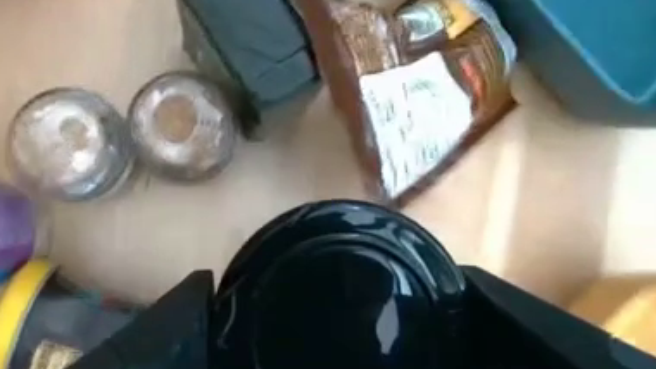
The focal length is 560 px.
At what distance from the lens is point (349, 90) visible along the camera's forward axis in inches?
6.98

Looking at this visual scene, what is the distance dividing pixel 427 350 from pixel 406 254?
0.016 meters

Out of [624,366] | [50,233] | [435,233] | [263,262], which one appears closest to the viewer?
[624,366]

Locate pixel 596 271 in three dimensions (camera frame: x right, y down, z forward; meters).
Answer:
(0.126, 0.042, 0.277)

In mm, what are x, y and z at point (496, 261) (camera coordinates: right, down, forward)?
(77, 36, 268)

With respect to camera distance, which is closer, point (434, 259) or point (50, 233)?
point (434, 259)

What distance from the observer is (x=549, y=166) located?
27.6 centimetres

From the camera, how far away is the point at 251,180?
0.248 meters

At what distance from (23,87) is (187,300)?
190 millimetres

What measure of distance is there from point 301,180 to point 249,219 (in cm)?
2.9

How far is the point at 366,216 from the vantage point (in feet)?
0.310

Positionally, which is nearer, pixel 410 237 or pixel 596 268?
pixel 410 237

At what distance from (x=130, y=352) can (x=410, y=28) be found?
0.582ft

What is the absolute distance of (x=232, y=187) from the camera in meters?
0.247

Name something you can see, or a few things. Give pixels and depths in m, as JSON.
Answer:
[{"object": "black-lidded jar", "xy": [339, 326], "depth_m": 0.091}]

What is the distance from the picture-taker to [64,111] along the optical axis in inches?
7.10

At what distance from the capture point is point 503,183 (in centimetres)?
27.1

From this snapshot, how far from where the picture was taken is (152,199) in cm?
24.0
